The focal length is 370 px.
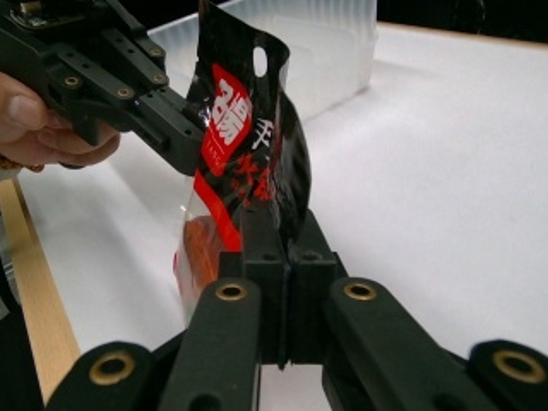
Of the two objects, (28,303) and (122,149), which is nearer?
(28,303)

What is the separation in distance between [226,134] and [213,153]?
0.034 feet

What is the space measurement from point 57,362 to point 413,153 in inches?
11.41

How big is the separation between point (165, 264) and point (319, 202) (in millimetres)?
118

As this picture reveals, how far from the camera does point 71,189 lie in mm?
336

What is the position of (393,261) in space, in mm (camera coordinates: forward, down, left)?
(229, 33, -70)

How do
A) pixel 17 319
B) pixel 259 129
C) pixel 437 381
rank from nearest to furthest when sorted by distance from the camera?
pixel 437 381
pixel 259 129
pixel 17 319

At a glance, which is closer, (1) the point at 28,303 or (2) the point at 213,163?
(2) the point at 213,163

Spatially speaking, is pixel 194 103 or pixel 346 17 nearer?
pixel 194 103

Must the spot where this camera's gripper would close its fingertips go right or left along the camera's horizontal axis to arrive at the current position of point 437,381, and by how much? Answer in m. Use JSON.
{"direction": "right", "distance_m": 0.022}

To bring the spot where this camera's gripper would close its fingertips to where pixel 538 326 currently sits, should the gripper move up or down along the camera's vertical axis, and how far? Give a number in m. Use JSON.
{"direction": "down", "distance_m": 0.052}

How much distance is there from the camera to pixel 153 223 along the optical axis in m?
0.285

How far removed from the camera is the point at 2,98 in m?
0.162

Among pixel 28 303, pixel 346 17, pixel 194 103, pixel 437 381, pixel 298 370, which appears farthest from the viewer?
pixel 346 17

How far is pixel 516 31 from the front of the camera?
194.9cm

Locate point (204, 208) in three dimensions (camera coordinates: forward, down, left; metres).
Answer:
(0.131, 0.001, 0.025)

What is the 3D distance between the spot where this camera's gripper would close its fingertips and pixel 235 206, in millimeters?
13

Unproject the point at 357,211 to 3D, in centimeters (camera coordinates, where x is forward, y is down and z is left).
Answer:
(26.5, 0.4, -5.7)

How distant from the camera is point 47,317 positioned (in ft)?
0.759

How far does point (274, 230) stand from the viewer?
89 mm

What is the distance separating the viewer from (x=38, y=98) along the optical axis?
0.164m

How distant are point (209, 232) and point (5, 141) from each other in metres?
0.170

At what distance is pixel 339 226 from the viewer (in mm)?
256

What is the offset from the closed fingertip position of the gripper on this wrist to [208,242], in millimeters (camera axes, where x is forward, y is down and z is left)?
(16, 6, 22)

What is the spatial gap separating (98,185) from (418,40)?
16.57 inches

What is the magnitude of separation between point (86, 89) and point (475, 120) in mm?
308

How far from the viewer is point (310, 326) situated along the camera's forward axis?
0.077 metres
